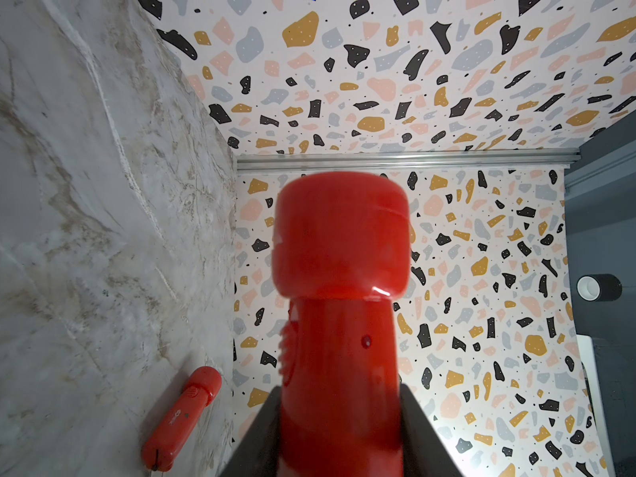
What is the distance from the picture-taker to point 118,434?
0.863ft

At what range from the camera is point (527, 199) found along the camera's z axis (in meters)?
0.75

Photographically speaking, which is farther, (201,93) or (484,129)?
(484,129)

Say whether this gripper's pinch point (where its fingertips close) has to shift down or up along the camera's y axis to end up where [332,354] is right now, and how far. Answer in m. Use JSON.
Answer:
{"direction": "up", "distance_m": 0.024}

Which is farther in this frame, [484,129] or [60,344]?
[484,129]

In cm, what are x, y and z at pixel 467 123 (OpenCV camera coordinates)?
(35.5, -25.3, 61.5)

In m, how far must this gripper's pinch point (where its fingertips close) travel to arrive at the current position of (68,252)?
0.24

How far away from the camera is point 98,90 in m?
0.27

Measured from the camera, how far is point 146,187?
1.067 feet

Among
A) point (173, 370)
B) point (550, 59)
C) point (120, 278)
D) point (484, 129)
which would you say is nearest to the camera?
point (120, 278)

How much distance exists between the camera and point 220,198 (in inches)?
21.76

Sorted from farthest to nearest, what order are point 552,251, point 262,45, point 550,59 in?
1. point 552,251
2. point 550,59
3. point 262,45

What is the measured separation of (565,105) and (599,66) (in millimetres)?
102

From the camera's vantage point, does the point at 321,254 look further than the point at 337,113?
No

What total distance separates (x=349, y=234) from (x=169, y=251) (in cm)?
35.3

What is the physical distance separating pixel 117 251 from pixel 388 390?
295 mm

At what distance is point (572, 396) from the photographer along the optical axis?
669 millimetres

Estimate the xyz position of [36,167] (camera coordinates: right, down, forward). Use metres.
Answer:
(-0.198, -0.047, 0.205)

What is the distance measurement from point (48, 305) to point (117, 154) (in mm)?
145

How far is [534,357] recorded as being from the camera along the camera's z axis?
27.00 inches

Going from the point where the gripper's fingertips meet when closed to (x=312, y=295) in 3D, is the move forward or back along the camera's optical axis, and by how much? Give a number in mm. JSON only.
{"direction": "back", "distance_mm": 17}

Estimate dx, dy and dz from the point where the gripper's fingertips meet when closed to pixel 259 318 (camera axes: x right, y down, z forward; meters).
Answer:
(-0.150, 0.136, 0.581)

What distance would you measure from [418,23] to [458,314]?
2.040 feet

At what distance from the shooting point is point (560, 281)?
0.73 metres

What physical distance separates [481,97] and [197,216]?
1.930ft

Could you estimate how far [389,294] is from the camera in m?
0.08

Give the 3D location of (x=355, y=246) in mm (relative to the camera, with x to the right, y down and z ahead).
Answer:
(11, 2, 74)
